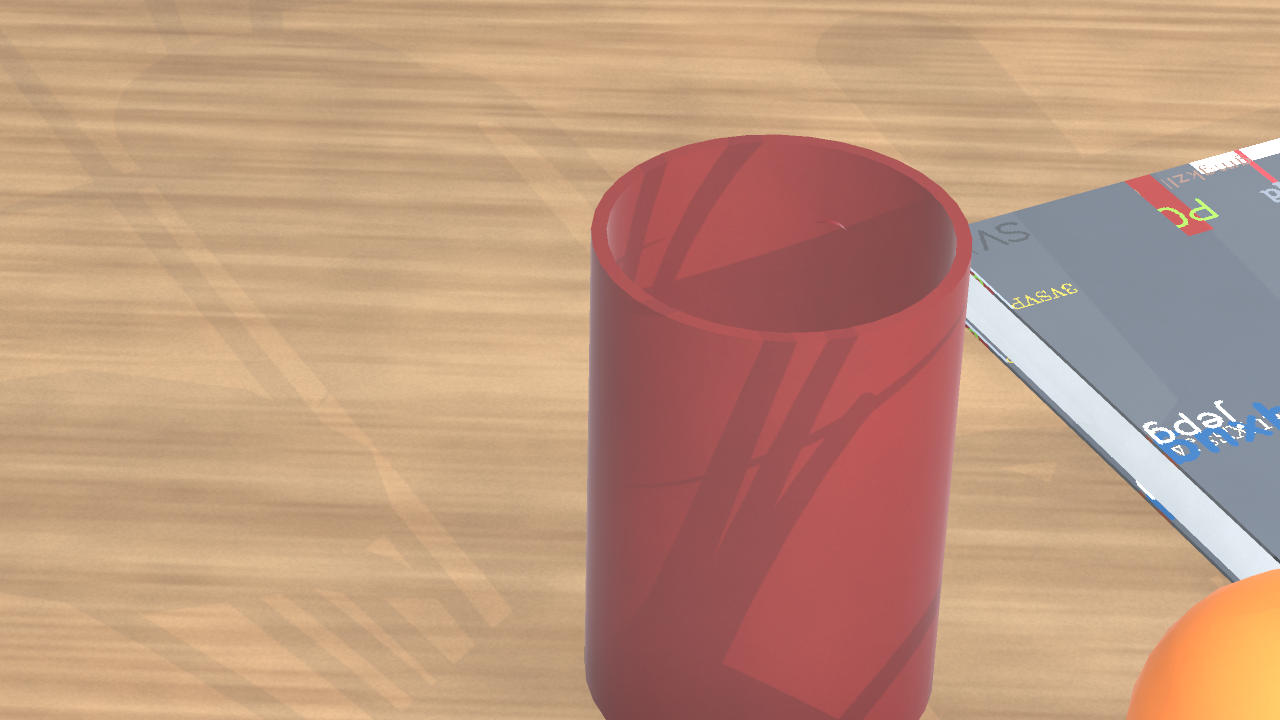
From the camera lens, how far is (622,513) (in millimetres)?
667

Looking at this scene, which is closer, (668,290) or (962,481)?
(668,290)

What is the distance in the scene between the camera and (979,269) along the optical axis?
81.4cm

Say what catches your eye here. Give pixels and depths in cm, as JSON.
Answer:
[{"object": "mug", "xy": [770, 440], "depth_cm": 63.9}]

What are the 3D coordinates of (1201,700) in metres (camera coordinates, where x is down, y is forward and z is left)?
(0.062, 0.624, -0.103)

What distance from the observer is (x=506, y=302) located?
32.57 inches

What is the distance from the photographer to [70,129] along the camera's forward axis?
0.889m

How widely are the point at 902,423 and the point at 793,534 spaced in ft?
0.098

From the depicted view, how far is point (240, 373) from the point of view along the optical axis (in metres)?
0.801

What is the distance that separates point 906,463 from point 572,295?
0.193m

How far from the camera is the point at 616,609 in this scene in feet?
2.240

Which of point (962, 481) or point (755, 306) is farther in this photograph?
point (962, 481)

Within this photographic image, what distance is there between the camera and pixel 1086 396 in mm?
783

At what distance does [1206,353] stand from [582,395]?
0.145 m

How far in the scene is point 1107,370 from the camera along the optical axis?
0.780 m

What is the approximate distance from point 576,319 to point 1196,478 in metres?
0.160

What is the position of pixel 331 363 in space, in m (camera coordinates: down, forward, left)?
(0.001, 0.805, 0.073)

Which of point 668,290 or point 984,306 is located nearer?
point 668,290
